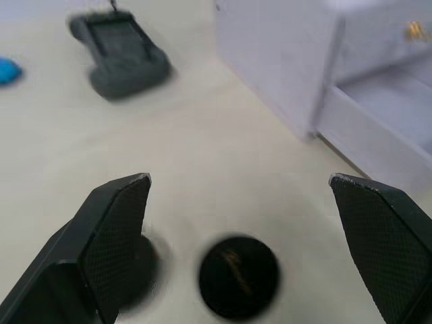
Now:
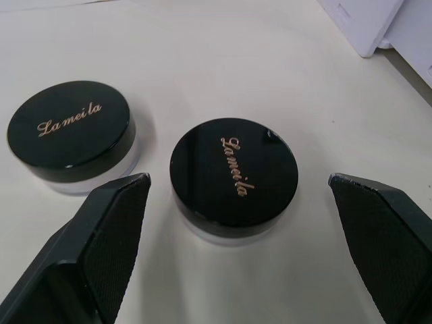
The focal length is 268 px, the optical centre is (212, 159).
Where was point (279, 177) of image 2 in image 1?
[269, 284]
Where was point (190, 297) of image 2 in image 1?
out of view
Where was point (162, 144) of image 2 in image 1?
[176, 265]
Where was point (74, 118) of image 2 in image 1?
hidden
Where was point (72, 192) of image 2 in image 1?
out of view
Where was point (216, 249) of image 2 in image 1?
out of view
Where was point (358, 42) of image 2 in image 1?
[296, 134]
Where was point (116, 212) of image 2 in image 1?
on the gripper
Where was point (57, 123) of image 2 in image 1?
hidden
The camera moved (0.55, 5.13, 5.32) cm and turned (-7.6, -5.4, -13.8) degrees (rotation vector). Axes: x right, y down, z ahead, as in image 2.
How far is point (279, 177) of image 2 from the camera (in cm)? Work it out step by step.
Match in image 1: (269, 284)
Lens distortion: small
With the camera's turn undone = (269, 284) rotated by (7.6, 5.4, 13.8) degrees = (265, 258)
Shift in y = 258 − 177 = 81 px
Pixels from centre = 258 − 159 = 99 px
Depth = (focal length × move down − pixels from centre × move ahead) ÷ shift = (268 × 5.13 − 99 × 5.32) ÷ 81 = (1374.84 − 526.68) ÷ 81 = 848.16 ÷ 81 = 10.5 cm
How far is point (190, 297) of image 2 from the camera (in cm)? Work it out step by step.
Match in image 1: out of view, so can't triangulate
Estimated depth ≈ 10.2 cm
